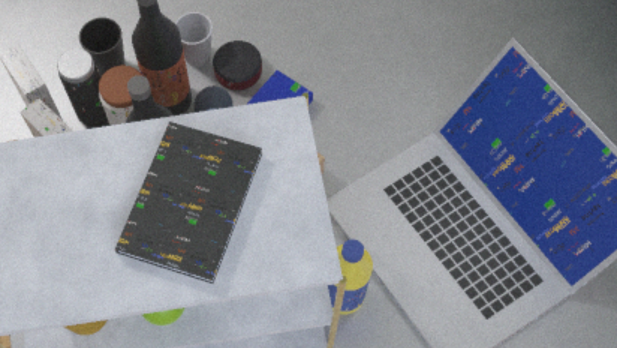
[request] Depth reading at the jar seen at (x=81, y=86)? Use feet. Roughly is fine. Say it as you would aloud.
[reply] four feet
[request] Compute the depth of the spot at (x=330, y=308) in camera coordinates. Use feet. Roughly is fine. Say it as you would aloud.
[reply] four feet
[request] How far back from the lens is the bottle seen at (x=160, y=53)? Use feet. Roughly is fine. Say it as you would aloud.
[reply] four feet
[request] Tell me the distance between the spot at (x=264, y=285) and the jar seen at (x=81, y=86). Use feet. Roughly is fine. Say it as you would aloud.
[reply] two feet
